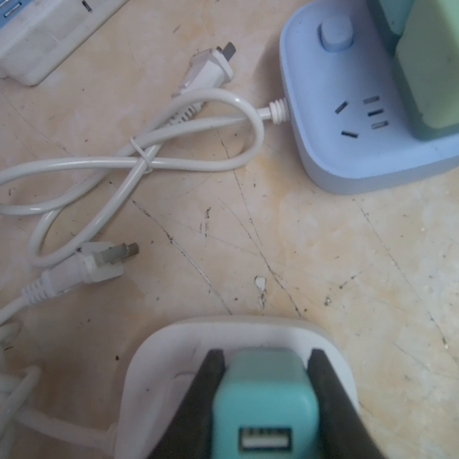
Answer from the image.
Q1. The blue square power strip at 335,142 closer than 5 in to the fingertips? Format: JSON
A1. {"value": true}

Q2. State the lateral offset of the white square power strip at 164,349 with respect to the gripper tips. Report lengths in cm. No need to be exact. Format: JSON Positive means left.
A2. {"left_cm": 4}

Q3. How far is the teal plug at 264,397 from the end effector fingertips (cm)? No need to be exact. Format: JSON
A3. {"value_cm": 3}

